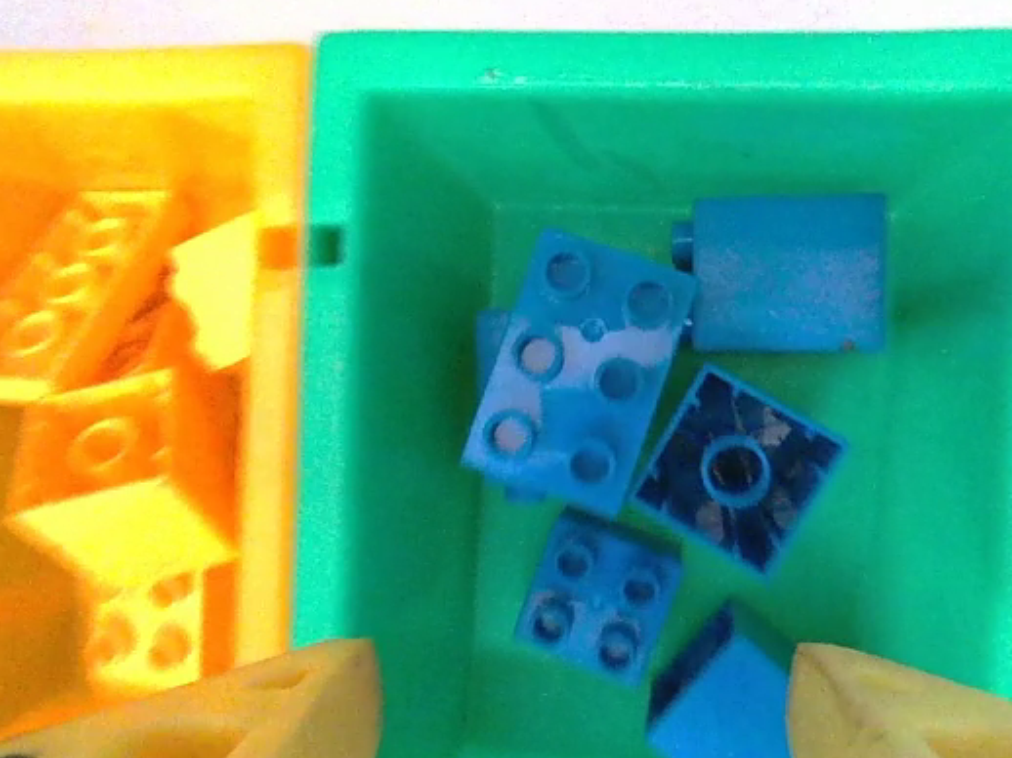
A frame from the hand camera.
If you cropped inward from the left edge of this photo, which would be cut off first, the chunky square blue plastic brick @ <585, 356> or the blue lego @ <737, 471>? the chunky square blue plastic brick
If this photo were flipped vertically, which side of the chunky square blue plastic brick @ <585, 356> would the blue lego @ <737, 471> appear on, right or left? right
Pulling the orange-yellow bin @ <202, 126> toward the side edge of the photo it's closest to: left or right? left
